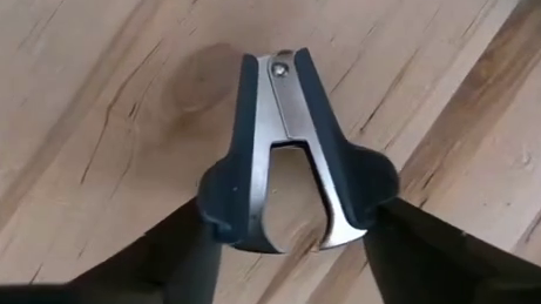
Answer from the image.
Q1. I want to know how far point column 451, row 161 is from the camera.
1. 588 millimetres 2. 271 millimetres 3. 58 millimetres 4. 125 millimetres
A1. 4

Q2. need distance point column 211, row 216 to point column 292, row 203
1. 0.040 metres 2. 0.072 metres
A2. 1

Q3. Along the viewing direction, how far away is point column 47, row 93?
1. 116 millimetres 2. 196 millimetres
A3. 1

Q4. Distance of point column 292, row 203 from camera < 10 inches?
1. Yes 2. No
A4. 1

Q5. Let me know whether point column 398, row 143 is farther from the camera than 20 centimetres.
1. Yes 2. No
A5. 2

